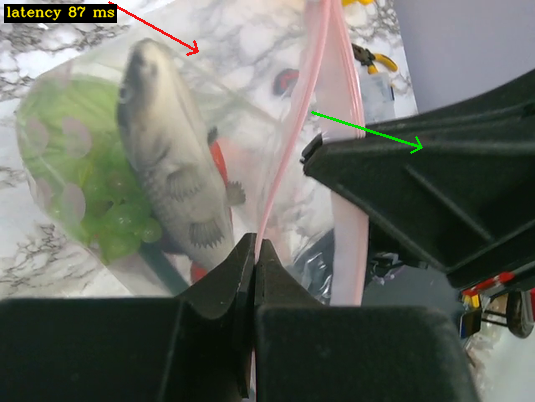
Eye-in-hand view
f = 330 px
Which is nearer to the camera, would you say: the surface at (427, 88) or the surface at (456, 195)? The surface at (456, 195).
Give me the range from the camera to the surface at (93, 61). 346 mm.
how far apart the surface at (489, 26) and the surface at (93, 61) 675 mm.
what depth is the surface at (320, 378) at 30 mm.
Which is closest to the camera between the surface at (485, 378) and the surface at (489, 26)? The surface at (489, 26).
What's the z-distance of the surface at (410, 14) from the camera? 687 mm.
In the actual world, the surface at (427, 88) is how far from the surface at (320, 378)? 835 mm.
